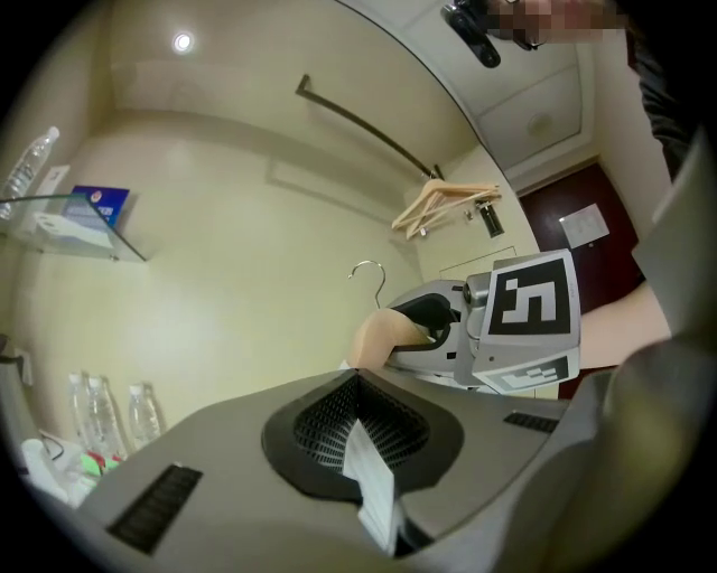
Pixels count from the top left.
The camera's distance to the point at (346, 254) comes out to 60.8 cm.
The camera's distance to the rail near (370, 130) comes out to 45.1 cm.
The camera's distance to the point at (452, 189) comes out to 57.9 cm.
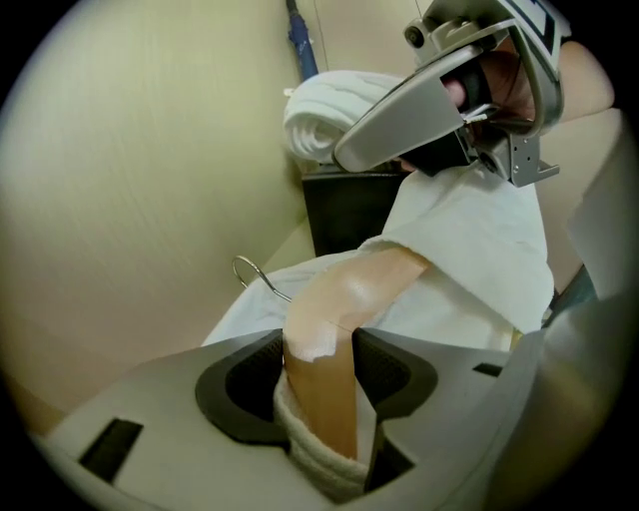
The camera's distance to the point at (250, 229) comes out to 32.5 cm.
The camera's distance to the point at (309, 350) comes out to 8.2 cm.
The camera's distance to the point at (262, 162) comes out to 31.5 cm.
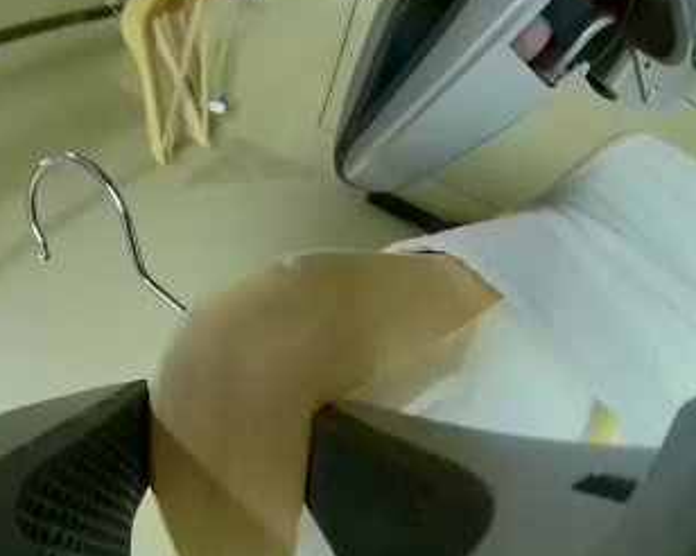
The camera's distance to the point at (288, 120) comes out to 68.2 cm.
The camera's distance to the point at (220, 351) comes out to 9.2 cm.
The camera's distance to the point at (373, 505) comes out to 7.5 cm.
